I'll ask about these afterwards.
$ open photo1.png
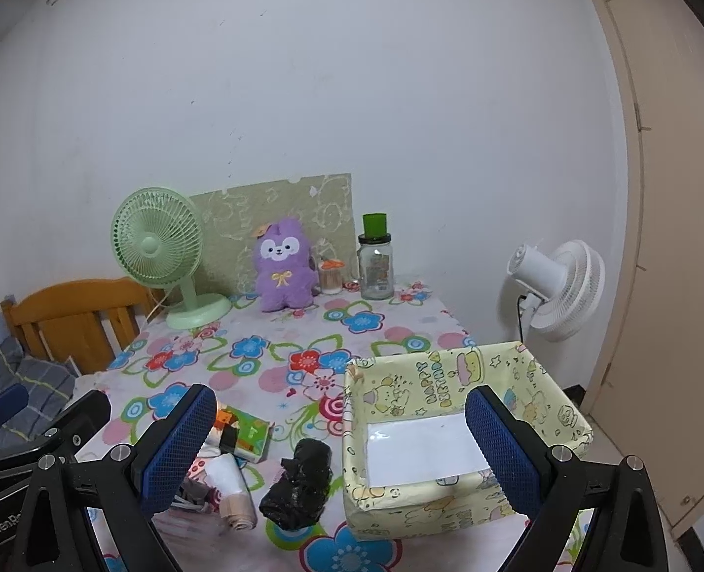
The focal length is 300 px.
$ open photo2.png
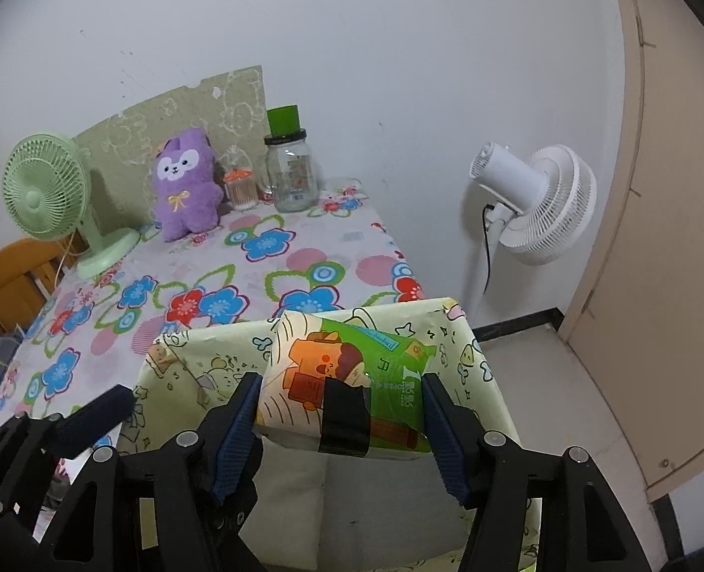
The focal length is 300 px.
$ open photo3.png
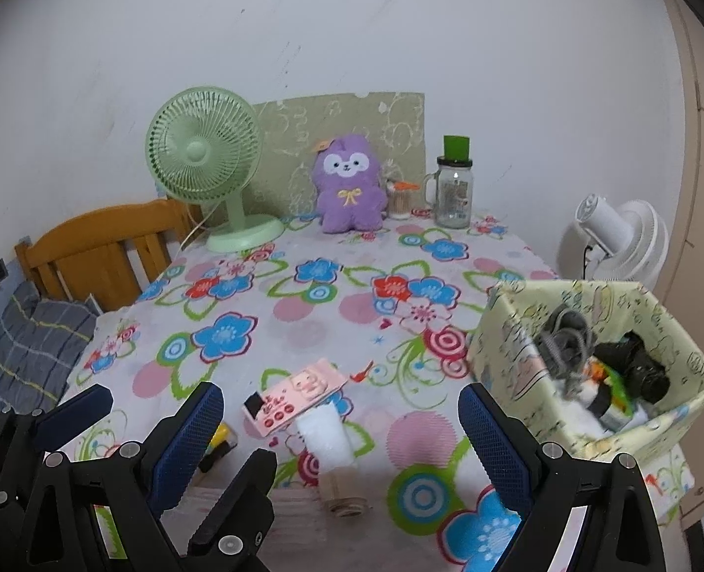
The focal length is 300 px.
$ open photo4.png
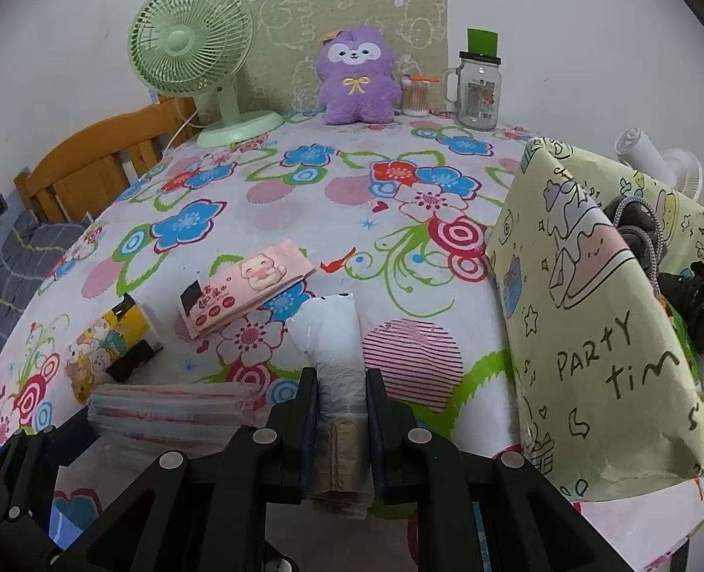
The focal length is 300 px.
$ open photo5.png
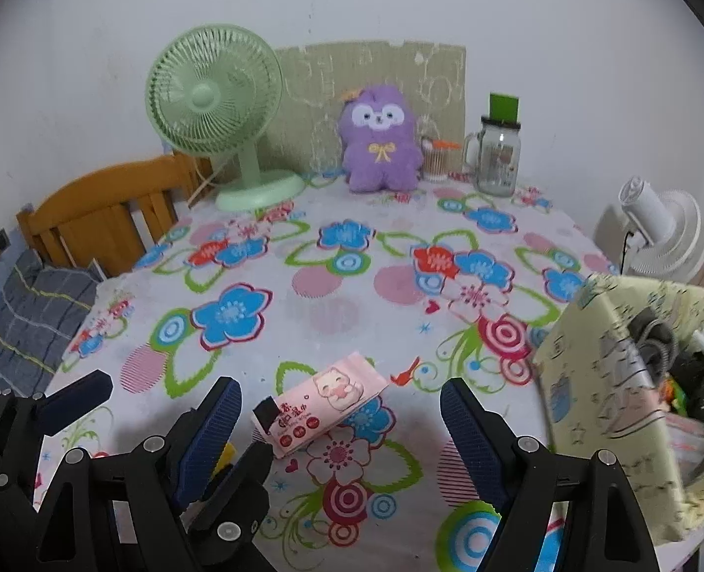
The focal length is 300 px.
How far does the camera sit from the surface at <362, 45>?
45.2 cm

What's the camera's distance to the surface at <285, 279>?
32.0 cm

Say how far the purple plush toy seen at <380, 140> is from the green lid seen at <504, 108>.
22.5 cm

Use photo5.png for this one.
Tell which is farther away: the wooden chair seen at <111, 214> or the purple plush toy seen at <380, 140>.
The wooden chair

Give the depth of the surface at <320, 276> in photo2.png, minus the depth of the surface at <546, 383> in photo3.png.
23.3 cm

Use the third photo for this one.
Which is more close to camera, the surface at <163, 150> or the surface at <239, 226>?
The surface at <163, 150>

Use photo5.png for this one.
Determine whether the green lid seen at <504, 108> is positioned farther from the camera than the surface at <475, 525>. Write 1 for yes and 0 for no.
1

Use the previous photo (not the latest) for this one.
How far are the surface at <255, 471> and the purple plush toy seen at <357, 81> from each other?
52.7 cm

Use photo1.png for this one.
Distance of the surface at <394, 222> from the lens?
77.1 cm

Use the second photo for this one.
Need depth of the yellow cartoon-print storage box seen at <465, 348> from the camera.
15.1 cm

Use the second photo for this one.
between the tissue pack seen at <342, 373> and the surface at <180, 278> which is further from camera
The surface at <180, 278>

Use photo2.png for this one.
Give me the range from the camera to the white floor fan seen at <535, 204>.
53.0 cm

